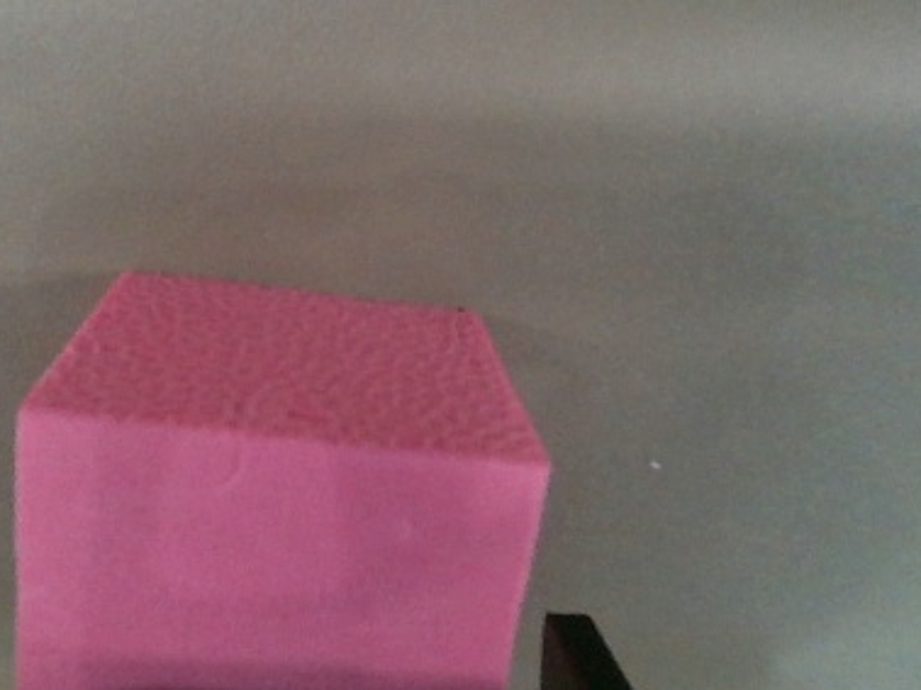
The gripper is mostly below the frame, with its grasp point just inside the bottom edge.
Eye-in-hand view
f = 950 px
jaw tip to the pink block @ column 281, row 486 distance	7 cm
